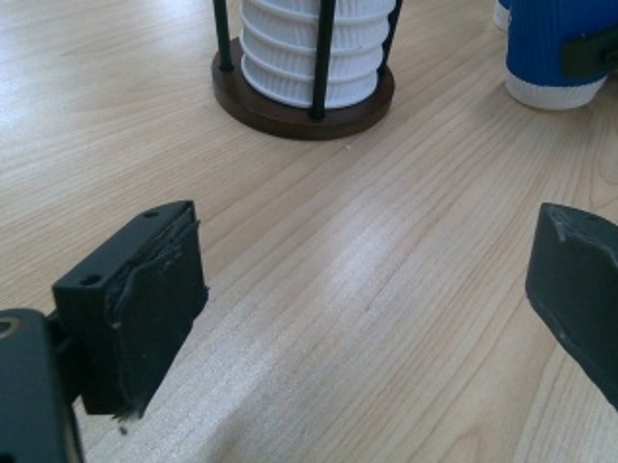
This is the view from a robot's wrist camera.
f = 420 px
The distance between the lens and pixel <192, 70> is 260 mm.
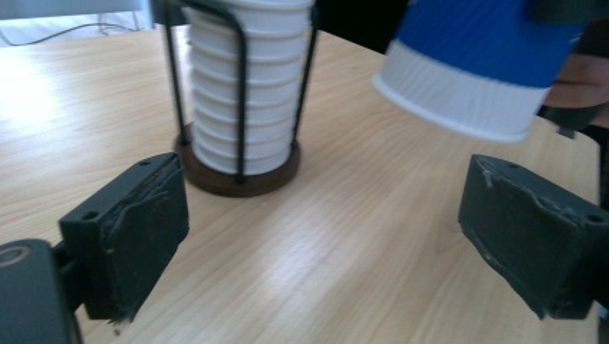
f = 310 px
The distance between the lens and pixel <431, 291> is 199 mm.
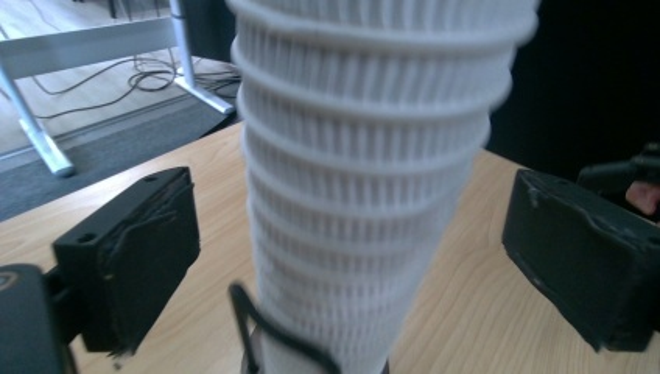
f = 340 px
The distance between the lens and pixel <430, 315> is 294 mm.
